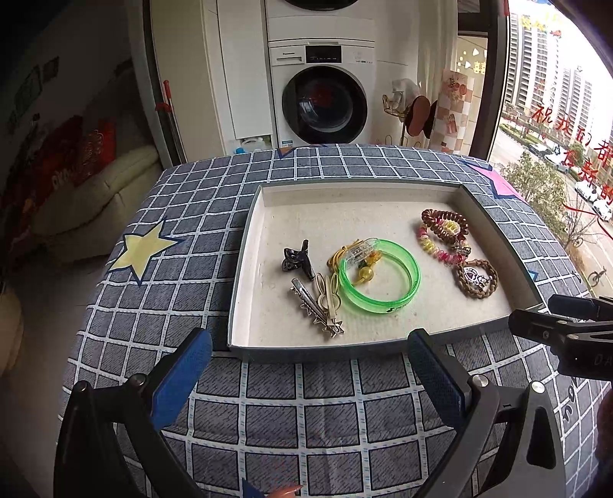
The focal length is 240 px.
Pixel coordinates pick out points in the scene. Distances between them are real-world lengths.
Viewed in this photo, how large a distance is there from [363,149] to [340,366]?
0.408m

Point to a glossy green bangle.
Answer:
(379, 282)

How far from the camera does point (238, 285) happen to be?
0.185 m

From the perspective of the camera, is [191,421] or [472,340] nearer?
[191,421]

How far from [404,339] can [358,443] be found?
3.20 inches

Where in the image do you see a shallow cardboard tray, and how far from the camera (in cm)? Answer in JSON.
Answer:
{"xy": [245, 245], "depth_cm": 21.8}

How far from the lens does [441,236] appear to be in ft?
0.787

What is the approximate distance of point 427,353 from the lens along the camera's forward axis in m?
0.083

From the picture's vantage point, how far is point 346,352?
153 millimetres

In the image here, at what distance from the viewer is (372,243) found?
22.4cm

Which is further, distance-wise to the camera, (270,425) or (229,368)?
(229,368)

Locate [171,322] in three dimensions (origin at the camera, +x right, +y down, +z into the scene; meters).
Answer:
(-0.133, 0.059, 0.195)

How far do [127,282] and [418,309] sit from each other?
326 mm

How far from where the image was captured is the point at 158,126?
873 millimetres

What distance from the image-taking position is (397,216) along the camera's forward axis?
10.96 inches

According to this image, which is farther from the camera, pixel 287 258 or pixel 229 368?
pixel 287 258

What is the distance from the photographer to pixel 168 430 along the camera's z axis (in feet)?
0.418

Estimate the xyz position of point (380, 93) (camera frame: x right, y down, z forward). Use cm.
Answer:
(41.9, -98.7, 108.1)

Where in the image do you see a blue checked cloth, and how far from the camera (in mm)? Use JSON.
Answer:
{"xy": [307, 402], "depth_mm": 149}

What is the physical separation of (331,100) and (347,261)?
3.895ft
